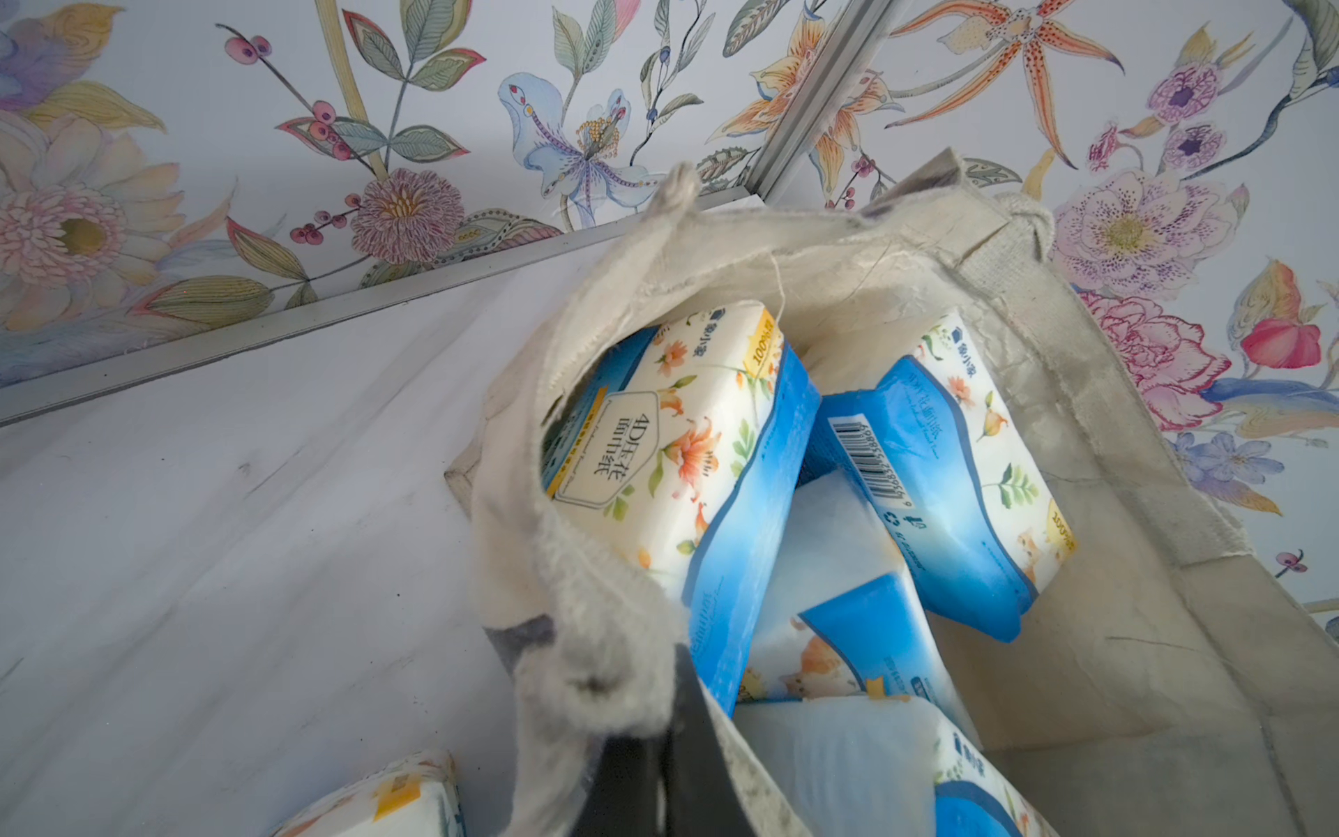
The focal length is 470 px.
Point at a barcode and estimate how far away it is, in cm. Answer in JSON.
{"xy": [853, 431], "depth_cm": 19.1}
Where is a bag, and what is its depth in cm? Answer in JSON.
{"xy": [1151, 710], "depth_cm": 21.3}
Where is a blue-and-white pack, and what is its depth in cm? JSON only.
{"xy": [913, 425], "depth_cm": 18.9}
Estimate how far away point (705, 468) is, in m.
0.128
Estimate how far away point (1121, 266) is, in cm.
43.6
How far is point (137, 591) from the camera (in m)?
0.254
